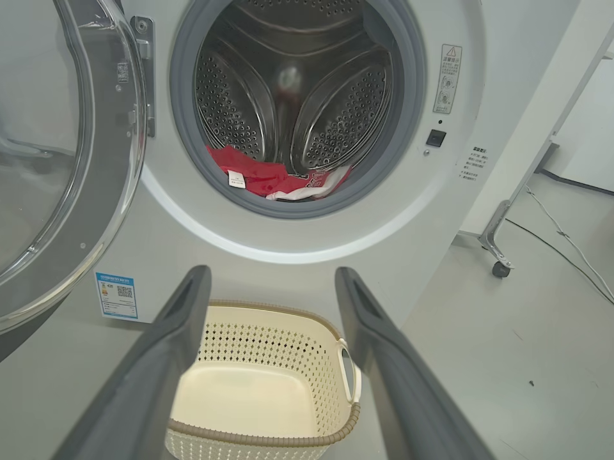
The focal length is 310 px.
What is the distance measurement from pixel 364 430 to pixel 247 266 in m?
0.317

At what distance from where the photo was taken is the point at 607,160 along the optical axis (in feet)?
7.194

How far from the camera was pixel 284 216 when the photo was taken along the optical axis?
43.2cm

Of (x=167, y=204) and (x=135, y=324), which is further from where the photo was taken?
(x=135, y=324)

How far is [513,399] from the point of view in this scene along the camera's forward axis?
64.3 cm

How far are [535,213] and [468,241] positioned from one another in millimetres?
735

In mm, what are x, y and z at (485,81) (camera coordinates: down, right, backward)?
(-173, 208, -374)

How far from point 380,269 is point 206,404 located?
33.0cm

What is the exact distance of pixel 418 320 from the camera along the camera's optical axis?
0.759 m

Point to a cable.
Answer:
(603,283)

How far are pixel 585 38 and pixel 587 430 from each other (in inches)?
36.33

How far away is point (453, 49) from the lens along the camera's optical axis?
0.357 m

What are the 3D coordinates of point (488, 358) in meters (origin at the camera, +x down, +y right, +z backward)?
(0.284, 0.401, -0.723)

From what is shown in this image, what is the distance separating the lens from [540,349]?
795 mm

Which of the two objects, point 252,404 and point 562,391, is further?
point 562,391

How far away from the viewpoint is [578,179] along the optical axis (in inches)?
90.64

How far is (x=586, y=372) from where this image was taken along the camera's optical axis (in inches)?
29.95

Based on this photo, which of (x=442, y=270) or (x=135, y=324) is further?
(x=442, y=270)
